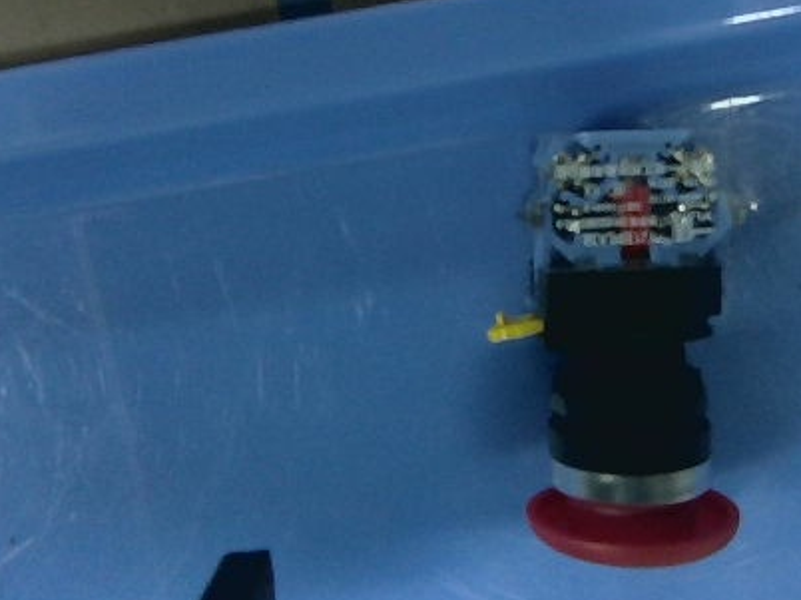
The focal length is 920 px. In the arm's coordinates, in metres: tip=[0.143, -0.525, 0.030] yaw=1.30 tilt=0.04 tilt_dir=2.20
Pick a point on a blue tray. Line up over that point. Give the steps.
Blue tray: at (190, 282)
Going straight down, the gripper lands at: (543, 539)
Error right in the picture ~ -0.068 m
Error up in the picture ~ 0.047 m
Picture right, in the arm's axes = (cos(yaw), sin(yaw)) = (cos(1.30), sin(1.30)) = (0.267, 0.964)
Picture up, in the arm's axes = (-sin(yaw), cos(yaw)) = (-0.964, 0.267)
Move = error right * picture right + error up * picture up = -0.068 * (0.267, 0.964) + 0.047 * (-0.964, 0.267) = (-0.063, -0.053) m
New position = tip + move = (0.143, -0.525) + (-0.063, -0.053) = (0.080, -0.578) m
Distance to move = sqrt((-0.063)**2 + (-0.053)**2) = 0.082 m
Lined up before moving (within 0.02 m)? 0.082 >= 0.02, so no
